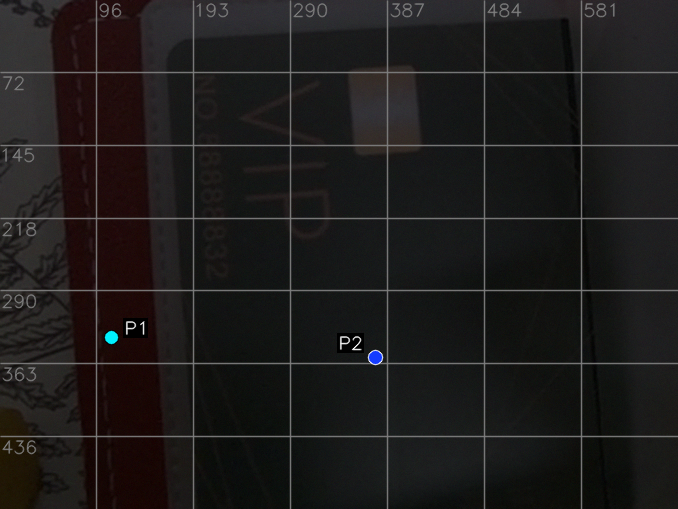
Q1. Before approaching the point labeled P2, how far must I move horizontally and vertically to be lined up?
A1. left 0.2 cm / up 1.1 cm

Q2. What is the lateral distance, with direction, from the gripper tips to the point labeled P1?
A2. left 3.6 cm

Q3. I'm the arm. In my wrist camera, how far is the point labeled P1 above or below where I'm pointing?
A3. up 1.2 cm

